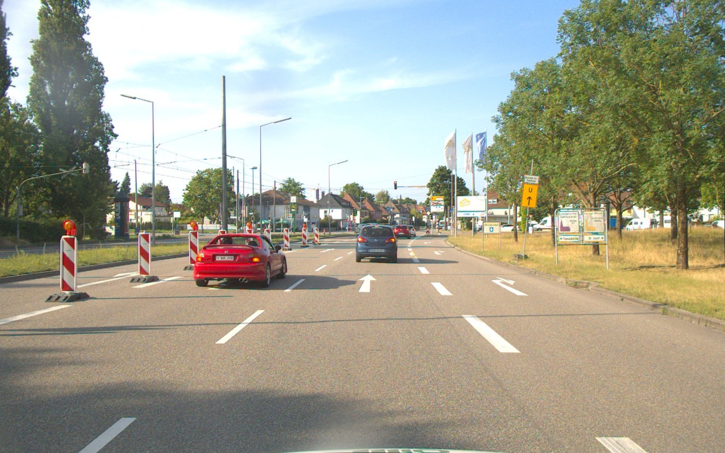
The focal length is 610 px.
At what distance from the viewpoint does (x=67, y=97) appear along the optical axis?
71096 mm

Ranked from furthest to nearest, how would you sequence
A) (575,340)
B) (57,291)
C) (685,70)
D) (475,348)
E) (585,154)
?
(585,154) > (685,70) > (57,291) > (575,340) > (475,348)

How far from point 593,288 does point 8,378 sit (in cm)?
1336

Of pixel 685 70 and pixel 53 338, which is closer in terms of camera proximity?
pixel 53 338

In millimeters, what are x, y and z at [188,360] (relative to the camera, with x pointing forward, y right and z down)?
(6818, -2006, 1466)

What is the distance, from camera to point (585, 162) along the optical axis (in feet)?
73.6

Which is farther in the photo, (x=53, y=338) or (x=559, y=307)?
(x=559, y=307)

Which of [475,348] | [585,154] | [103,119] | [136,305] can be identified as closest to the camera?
[475,348]

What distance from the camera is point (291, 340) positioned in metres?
8.06

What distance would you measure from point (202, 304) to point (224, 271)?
1.78 m

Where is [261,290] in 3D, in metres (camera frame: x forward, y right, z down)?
(13.82, -2.42, 1.47)

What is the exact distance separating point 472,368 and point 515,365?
486 millimetres

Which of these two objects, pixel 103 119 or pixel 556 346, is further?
pixel 103 119

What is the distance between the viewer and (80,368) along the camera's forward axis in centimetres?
641

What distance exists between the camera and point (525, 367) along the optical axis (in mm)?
6569

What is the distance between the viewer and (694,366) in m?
6.84

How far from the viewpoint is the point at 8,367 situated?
638 centimetres

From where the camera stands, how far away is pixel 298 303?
11.6 meters

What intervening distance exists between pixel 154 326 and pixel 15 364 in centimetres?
249

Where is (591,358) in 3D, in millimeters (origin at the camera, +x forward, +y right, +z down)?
(7200, 2632, 1522)

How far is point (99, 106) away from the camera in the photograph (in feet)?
226

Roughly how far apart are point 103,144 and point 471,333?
72778 millimetres

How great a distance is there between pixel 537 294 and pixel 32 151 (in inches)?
1768
